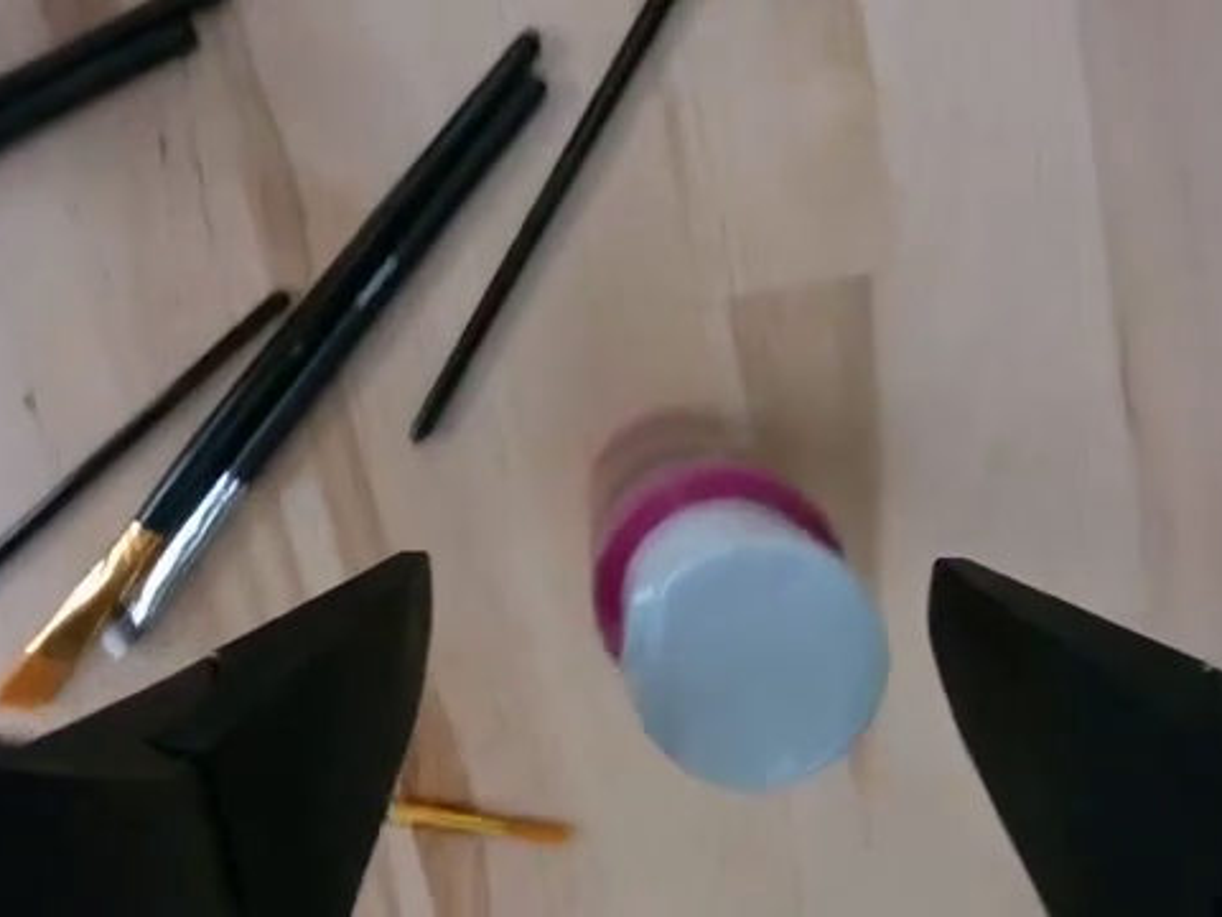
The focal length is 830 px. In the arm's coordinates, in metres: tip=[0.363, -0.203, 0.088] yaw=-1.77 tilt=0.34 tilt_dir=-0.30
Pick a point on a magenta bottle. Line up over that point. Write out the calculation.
Magenta bottle: at (734, 625)
Spot straight below the gripper: (685, 608)
Gap right in the picture ≈ 0.001 m
Gap up in the picture ≈ 0.003 m
Picture right, in the arm's axes = (cos(yaw), sin(yaw)) = (cos(-1.77), sin(-1.77)) = (-0.198, -0.980)
Picture up, in the arm's axes = (-sin(yaw), cos(yaw)) = (0.980, -0.198)
Move = gap right * picture right + gap up * picture up = 0.001 * (-0.198, -0.980) + 0.003 * (0.980, -0.198) = (0.003, -0.002) m
Target = tip + move = (0.363, -0.203) + (0.003, -0.002) = (0.366, -0.205) m
Length of the move = sqrt(0.003^2 + (-0.002)^2) = 0.004 m
Lined up before the move (within 0.02 m)? 0.004 < 0.02, so yes
